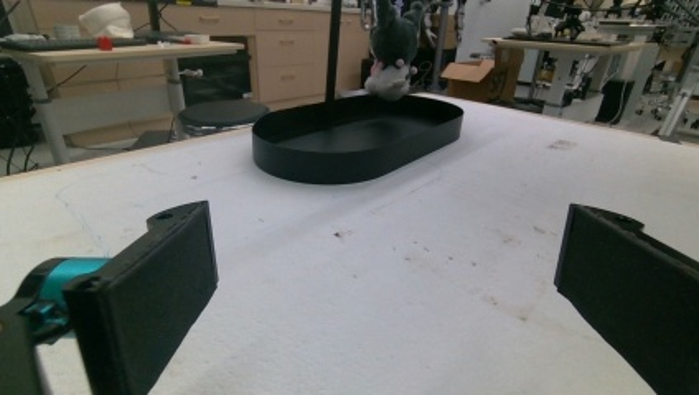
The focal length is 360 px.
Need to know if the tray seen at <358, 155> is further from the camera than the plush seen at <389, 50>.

no

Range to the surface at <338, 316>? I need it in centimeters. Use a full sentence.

The camera's distance to the surface at <338, 316> comes out to 17.8 centimetres.

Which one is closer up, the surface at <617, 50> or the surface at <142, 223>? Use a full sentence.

Of the surface at <617, 50> and the surface at <142, 223>, nearest the camera position is the surface at <142, 223>.

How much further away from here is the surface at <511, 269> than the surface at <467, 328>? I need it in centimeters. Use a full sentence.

The distance from the camera to the surface at <511, 269> exceeds that to the surface at <467, 328> by 4.4 centimetres.

